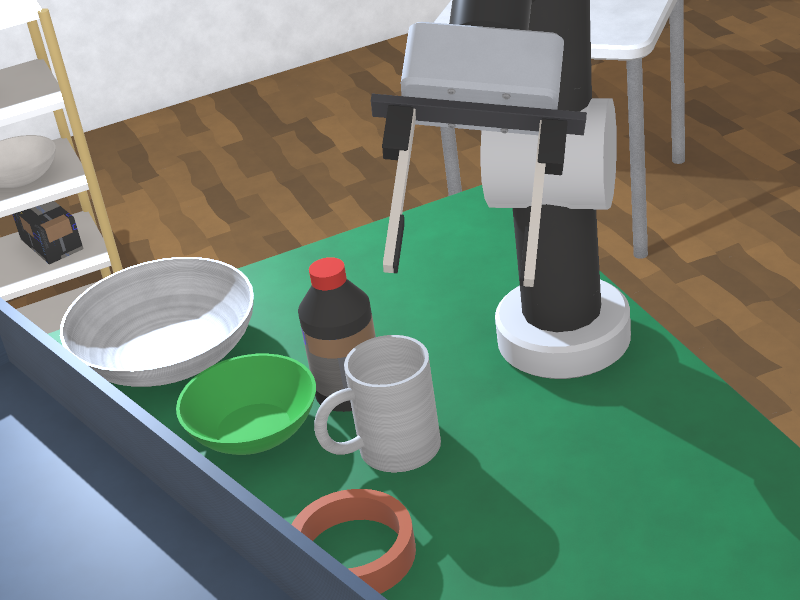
What's the spatial distance between the bowl located at (159, 320) and the mug located at (387, 410) in feet?
1.1 ft
Who's farther from the camera here, the bowl located at (159, 320) or the mug located at (387, 410)?
the bowl
Distance from camera: which is greater, point (168, 310) or point (496, 110)?
point (168, 310)
When you look at this picture and think about how far things are from the camera, which would you say is nearer, point (353, 582) or point (373, 374)?
point (353, 582)
Out of point (213, 17) and point (477, 315), which one is the farther away?
point (213, 17)
